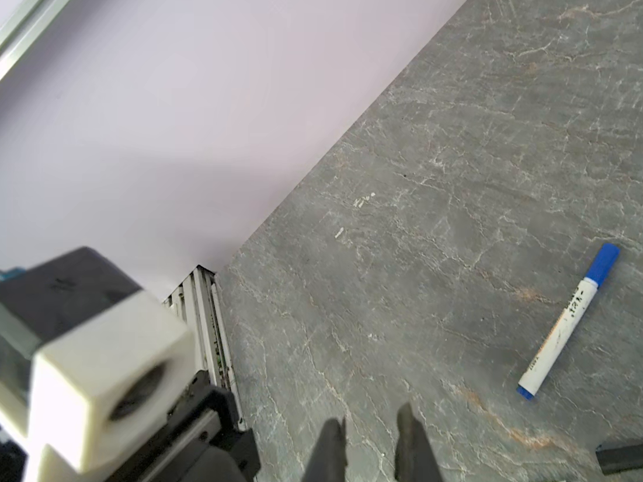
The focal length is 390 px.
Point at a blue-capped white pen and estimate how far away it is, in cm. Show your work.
Position in the image: (535, 374)
Opposite edges: (522, 395), (614, 245)
Apparent span = √((614 − 522)² + (395 − 245)²) = 176 px
Physical span ≈ 14.0 cm
Distance from the camera = focal length × physical span ÷ apparent span = 390 × 14.0 ÷ 176 = 31.0 cm
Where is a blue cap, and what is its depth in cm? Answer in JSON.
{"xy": [605, 258], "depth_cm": 32.9}
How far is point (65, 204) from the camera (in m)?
0.576
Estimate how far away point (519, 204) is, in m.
0.412
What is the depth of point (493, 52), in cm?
55.0
